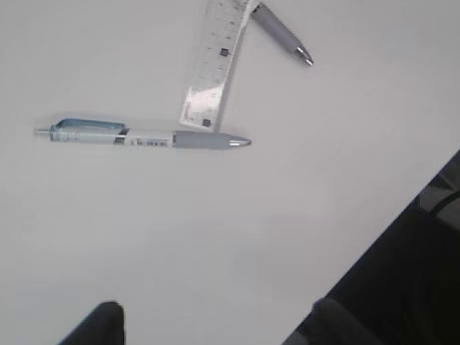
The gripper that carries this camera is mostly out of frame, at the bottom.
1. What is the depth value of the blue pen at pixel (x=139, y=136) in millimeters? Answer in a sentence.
It's roughly 338 millimetres from the lens.
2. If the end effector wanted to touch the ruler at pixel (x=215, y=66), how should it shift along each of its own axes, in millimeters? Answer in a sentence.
Move 1 millimetre right, 40 millimetres up and 256 millimetres forward.
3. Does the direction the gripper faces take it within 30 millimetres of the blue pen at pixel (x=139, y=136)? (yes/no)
No
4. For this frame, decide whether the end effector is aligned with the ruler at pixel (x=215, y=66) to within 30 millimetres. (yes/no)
No
